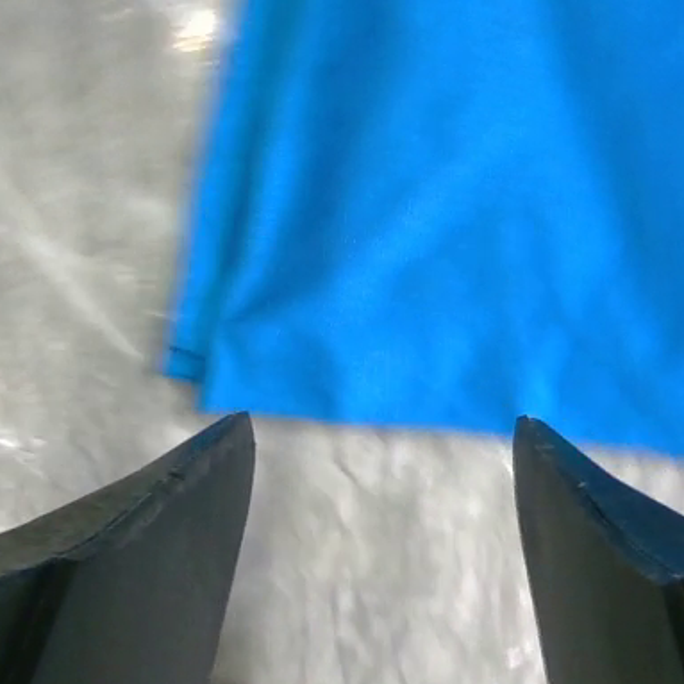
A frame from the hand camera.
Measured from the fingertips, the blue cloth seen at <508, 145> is 12.9 centimeters away.
